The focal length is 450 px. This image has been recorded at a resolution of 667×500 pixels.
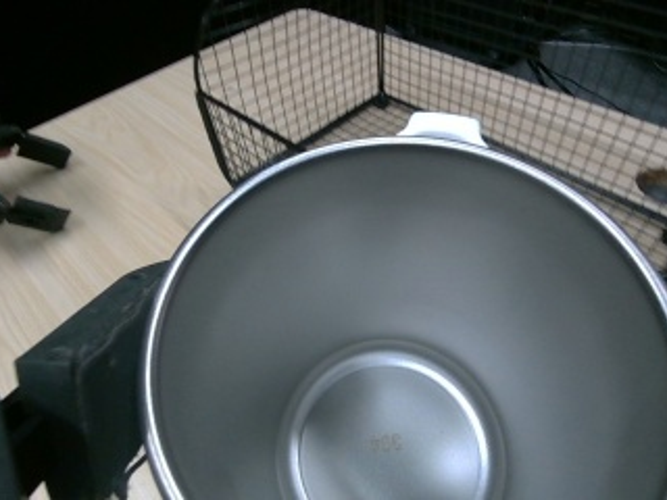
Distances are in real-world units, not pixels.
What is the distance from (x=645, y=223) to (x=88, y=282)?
0.431m

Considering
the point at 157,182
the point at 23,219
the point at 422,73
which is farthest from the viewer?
the point at 422,73

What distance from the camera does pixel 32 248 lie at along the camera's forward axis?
383 mm

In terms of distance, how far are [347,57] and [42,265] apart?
1.312 feet

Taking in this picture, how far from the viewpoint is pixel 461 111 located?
45.9cm

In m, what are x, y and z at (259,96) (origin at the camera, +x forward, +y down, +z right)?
(0.510, -0.172, -0.082)

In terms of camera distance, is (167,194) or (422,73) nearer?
(167,194)

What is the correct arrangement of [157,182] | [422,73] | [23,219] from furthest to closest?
[422,73], [157,182], [23,219]

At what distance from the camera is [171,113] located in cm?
50.4

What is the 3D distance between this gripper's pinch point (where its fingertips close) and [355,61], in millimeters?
497

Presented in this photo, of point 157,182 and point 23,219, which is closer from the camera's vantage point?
point 23,219

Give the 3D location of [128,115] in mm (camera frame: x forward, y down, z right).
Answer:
(511, -150, -228)

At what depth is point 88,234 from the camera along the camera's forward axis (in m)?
0.390

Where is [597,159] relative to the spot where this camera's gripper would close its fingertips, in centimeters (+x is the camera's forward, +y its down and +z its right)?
(27.9, -8.9, 22.1)

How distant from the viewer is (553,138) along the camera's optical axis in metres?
0.415

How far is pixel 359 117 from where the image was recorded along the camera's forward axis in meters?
0.465

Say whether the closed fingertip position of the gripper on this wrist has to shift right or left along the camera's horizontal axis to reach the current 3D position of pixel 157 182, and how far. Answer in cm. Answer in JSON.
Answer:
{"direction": "left", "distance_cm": 17.8}

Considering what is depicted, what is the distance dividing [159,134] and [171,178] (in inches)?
3.11

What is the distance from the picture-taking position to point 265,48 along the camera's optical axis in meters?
0.591

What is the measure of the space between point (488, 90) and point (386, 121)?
0.123 m

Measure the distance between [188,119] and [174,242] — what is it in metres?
0.181

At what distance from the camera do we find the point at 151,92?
0.540m

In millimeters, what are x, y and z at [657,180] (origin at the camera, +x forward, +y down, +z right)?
(368, -59, 274)

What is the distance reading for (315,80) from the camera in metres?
0.526

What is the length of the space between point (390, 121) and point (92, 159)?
0.302 m

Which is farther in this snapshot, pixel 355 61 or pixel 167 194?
pixel 355 61
